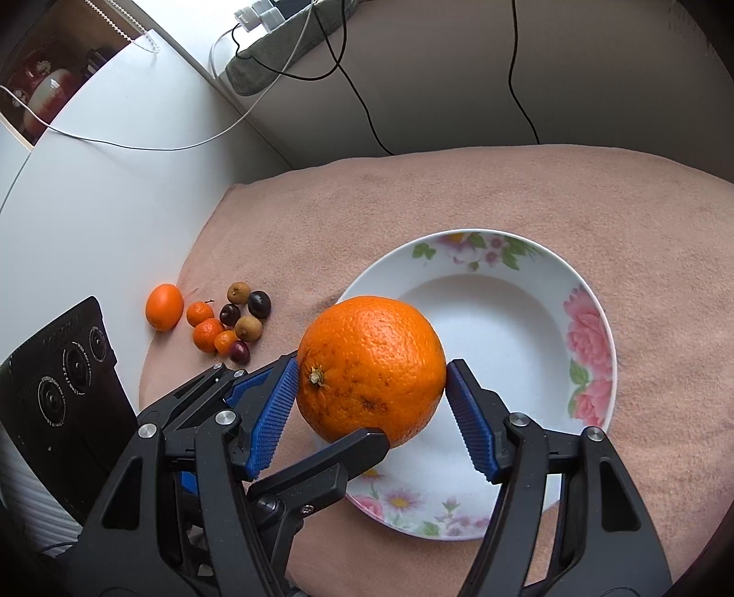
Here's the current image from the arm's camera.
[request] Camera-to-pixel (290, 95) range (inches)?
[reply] 15.0in
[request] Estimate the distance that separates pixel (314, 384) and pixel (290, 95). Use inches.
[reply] 18.5in
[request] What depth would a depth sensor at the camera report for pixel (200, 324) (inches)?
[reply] 10.9in
